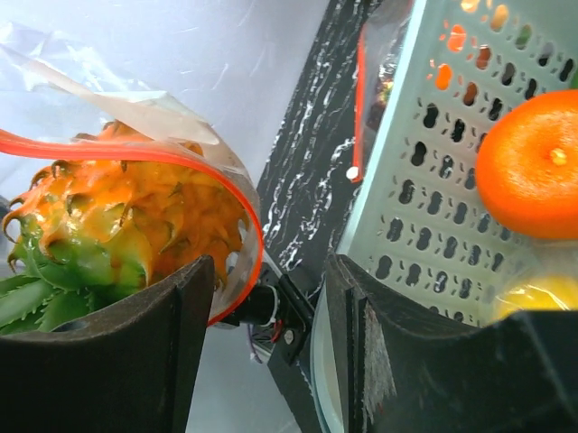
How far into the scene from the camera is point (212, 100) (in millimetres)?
703

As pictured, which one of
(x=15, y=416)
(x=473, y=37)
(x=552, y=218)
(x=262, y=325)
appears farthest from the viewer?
(x=262, y=325)

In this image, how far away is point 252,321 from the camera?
20.80 inches

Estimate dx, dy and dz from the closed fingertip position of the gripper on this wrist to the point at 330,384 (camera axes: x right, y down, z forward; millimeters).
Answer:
(27, 61, 17)

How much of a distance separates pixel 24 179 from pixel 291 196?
0.466 m

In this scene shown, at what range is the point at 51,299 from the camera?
0.147 meters

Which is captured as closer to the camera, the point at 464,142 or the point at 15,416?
the point at 15,416

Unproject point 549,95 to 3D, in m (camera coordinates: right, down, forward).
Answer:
(0.131, -0.063, 0.177)

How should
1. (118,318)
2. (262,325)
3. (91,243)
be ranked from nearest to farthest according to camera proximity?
(118,318) < (91,243) < (262,325)

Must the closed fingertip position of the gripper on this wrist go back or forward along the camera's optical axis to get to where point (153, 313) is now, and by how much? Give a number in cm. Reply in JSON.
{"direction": "back", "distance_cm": 6.7}

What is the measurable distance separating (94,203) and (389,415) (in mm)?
136

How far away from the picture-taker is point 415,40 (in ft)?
0.597

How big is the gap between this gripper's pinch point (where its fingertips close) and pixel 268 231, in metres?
0.521

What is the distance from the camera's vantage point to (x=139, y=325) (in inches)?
2.92

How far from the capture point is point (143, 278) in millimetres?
153

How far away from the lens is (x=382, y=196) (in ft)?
0.620

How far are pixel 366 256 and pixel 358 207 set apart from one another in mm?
27

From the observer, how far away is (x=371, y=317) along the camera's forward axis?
0.280 feet

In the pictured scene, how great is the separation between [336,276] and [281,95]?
2.212 feet

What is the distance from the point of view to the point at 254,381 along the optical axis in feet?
1.904

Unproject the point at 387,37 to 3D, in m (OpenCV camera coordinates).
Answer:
(0.130, -0.241, 0.466)

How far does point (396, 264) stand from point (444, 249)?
1.43 inches

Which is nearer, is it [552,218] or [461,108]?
[552,218]

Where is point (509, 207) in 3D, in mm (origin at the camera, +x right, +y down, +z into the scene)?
(115, -7, 184)

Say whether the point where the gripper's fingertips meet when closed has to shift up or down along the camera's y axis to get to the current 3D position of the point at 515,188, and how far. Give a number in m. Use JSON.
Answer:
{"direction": "up", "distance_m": 0.032}

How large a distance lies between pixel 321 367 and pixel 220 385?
0.592 meters
